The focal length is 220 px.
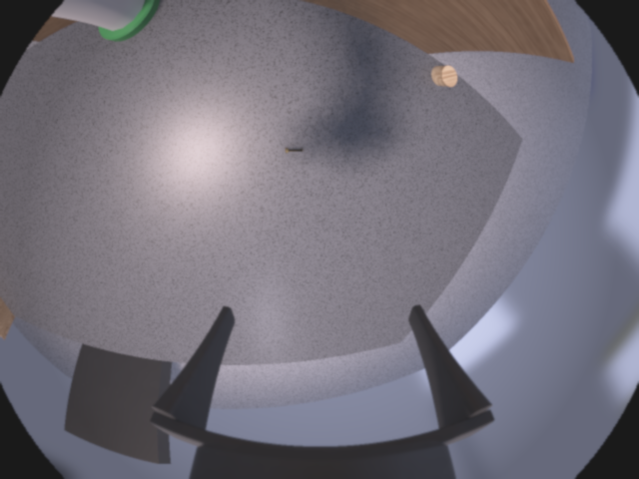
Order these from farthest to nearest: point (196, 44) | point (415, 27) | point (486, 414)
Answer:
1. point (415, 27)
2. point (196, 44)
3. point (486, 414)

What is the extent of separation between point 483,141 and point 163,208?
1.993 ft

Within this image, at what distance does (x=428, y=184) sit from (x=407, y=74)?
204 mm

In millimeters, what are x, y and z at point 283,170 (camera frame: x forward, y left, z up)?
(288, 51, 96)

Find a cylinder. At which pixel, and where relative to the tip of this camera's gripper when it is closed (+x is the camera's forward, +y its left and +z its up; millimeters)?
(444, 76), offset (107, -187, 289)

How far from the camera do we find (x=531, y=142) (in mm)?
1149

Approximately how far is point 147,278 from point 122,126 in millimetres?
280

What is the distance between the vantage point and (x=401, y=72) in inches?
9.26

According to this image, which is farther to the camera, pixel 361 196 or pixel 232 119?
pixel 361 196

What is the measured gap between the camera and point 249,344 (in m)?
0.523

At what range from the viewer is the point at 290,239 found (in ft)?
1.180

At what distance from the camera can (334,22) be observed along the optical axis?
7.01 inches

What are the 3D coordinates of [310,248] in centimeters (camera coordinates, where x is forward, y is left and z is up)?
(38.2, 1.7, -1.7)

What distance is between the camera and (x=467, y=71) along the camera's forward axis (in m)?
0.752

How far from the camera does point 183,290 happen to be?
36.2cm

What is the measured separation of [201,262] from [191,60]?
1.030ft

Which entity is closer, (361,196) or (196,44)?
(196,44)

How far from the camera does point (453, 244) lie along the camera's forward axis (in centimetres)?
50.0
